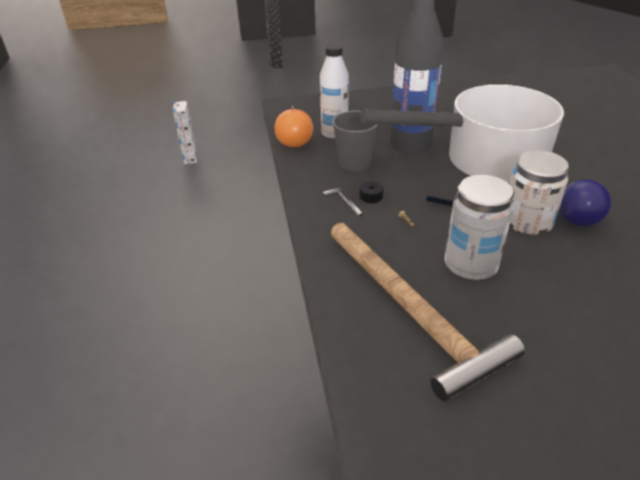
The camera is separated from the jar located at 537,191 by 72.0 centimetres.
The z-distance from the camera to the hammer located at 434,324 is 61.4 centimetres.
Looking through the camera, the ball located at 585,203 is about 74.0 centimetres away.
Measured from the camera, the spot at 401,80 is 88.5 centimetres away.
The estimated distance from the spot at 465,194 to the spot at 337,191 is 26.7 centimetres.
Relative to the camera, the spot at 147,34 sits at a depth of 344.6 centimetres.
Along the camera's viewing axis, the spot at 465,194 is 63.9 centimetres out.
